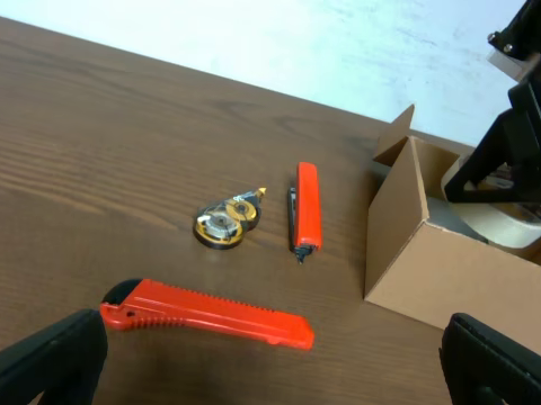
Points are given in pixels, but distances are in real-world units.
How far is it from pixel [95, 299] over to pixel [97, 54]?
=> About 16.3 inches apart.
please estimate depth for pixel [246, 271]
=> Roughly 12.0 inches.
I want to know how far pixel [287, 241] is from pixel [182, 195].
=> Somewhere around 4.4 inches.
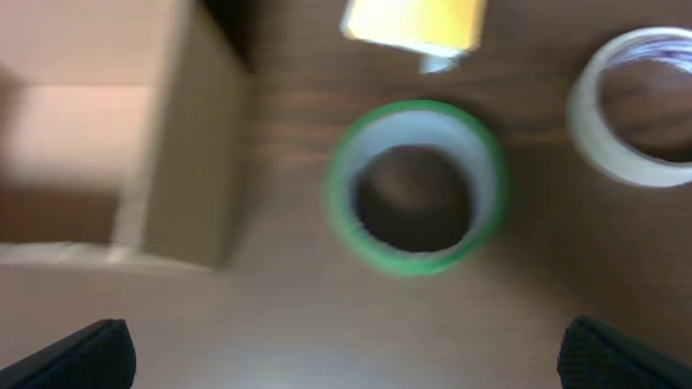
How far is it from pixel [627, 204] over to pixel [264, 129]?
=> About 8.9 inches apart.
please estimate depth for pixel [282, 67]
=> Roughly 12.3 inches.
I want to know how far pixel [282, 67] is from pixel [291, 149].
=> Somewhere around 2.4 inches.
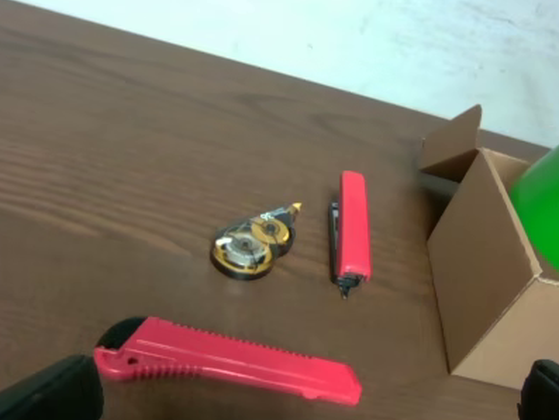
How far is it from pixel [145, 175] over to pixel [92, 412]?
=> About 11.7 inches apart.
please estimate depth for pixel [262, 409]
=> Roughly 9.8 inches.
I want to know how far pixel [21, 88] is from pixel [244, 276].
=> Somewhere around 11.3 inches.
